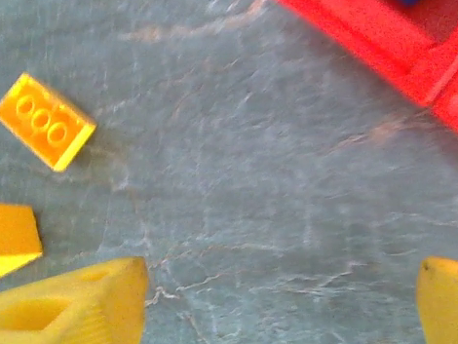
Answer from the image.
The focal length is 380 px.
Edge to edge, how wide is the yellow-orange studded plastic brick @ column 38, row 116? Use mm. 35 mm
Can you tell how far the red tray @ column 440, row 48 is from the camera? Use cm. 16 cm
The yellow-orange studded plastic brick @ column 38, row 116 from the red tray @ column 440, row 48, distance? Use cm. 23 cm
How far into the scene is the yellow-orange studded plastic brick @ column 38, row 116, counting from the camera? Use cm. 23 cm
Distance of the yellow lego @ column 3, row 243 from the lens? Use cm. 20 cm
